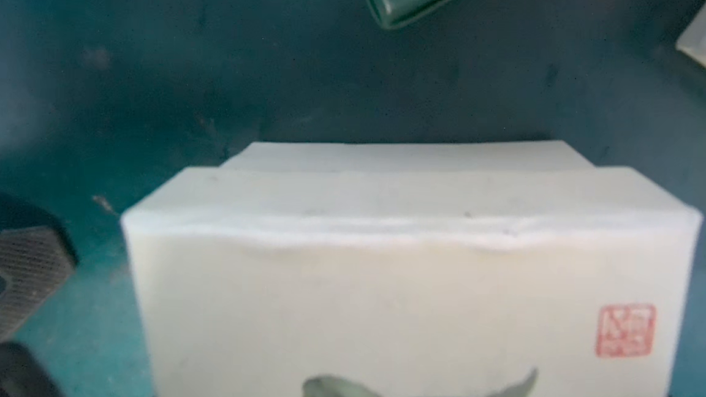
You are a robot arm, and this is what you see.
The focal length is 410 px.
**Question:** In gripper coordinates, how is the red stamp offset from the fingertips?
**Answer:** Right 38 millimeters, then up 34 millimeters, then back 12 millimeters.

**Question:** Lateral shift needed to align the end effector with the white box seen at 413,313?
**Answer:** Right 2 millimeters.

